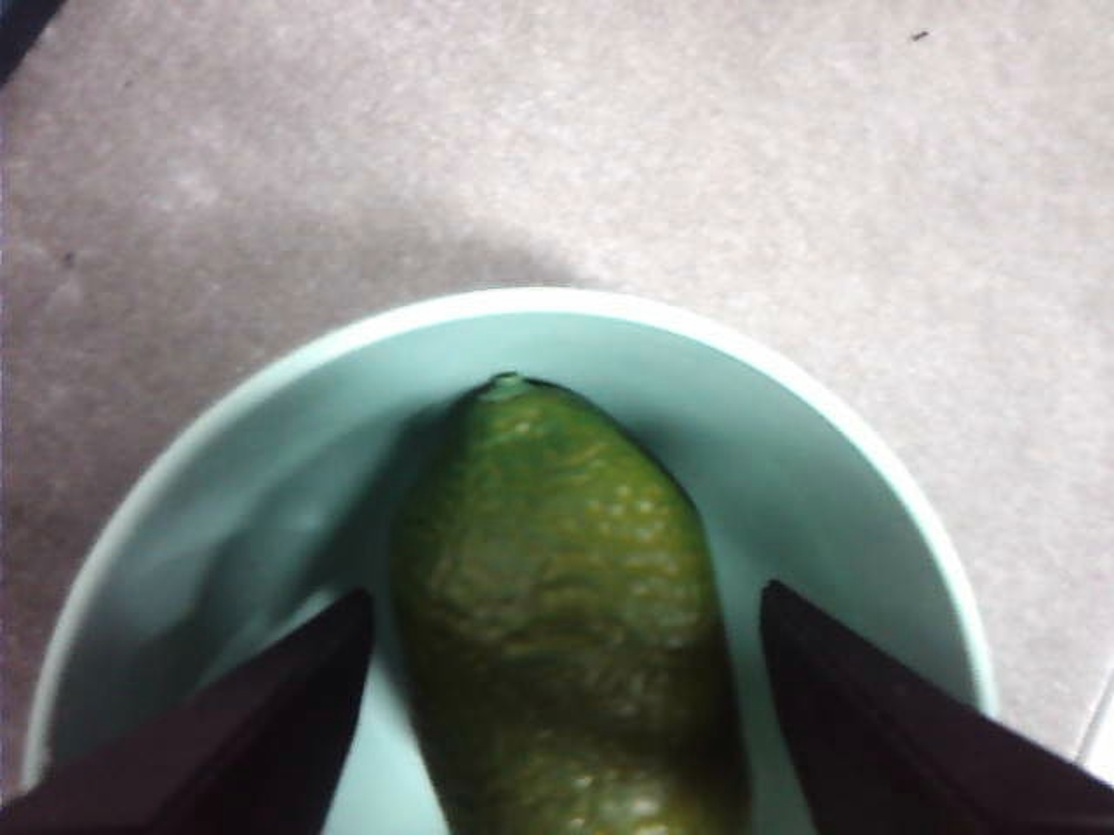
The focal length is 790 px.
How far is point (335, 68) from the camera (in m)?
0.16
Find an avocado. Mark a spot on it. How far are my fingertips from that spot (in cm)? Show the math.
Where the fingertips would meet: pixel (576, 608), depth ≈ 12.3 cm
Avocado: pixel (563, 601), depth ≈ 10.5 cm
Ahead = object depth − fingertip depth = 10.5 − 12.3 = -1.8 cm
Right of the fingertips ≈ -0.2 cm
Down from the fingertips ≈ -0.5 cm
Straight-line distance = √(ahead² + right² + down²) = √((-1.8)² + (-0.2)² + (-0.5)²) = 1.9 cm
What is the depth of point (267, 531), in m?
0.13
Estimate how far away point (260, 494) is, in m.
0.12
